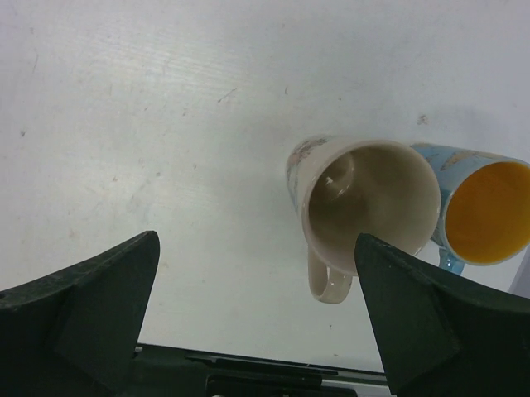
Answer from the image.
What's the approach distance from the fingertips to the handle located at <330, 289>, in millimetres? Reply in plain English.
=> The forward offset of the handle located at <330, 289> from the gripper's fingertips along the tool axis is 23 millimetres.
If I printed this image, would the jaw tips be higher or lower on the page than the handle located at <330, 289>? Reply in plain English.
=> The jaw tips are higher in the image.
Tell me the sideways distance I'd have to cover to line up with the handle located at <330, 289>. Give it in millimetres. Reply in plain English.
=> The off-center distance of the handle located at <330, 289> from the gripper centerline is 53 millimetres right.
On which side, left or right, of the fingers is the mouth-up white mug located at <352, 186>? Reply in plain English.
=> Relative to the end effector, the mouth-up white mug located at <352, 186> falls on the right.
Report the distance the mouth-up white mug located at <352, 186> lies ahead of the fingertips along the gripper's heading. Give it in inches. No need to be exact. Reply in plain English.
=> Along where the gripper points, the separation between its tips and the mouth-up white mug located at <352, 186> is 6 inches.
